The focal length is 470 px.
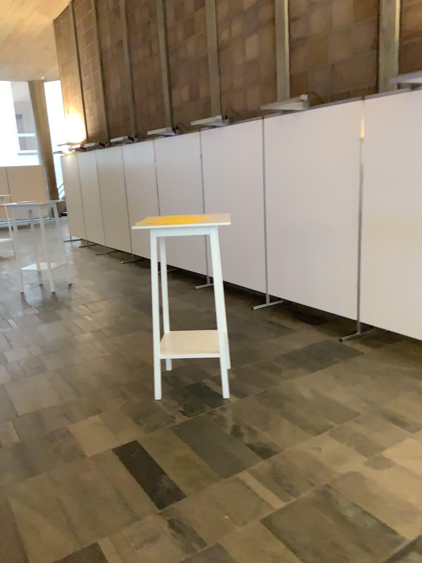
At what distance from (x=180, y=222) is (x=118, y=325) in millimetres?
1924

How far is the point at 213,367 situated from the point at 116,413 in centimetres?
85

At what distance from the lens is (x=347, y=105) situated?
376 centimetres

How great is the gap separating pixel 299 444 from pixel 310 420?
27 centimetres

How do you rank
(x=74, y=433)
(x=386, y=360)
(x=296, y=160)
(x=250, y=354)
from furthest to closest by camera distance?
(x=296, y=160), (x=250, y=354), (x=386, y=360), (x=74, y=433)

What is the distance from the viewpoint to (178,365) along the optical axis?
365cm

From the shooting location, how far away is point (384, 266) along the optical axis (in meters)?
3.71

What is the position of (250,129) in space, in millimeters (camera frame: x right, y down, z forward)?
(393, -1525, 4738)

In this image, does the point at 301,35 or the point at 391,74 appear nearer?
the point at 391,74

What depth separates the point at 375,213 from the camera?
12.1 ft

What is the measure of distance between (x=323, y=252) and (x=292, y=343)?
0.90 m

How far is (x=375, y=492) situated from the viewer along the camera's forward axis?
7.00 ft

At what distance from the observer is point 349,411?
284cm

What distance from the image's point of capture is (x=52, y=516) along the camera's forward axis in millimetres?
2102

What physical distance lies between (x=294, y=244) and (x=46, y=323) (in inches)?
104

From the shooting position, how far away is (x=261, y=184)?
4.77 m

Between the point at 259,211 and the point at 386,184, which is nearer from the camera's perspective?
the point at 386,184

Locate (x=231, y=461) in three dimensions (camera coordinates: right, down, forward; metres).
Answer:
(0.10, 0.94, 2.42)

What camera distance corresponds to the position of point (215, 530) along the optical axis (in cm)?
196

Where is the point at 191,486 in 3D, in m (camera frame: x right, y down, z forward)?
(-0.10, 1.00, 2.25)

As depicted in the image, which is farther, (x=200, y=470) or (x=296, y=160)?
(x=296, y=160)

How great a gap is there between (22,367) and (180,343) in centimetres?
147

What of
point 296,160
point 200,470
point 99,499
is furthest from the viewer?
point 296,160
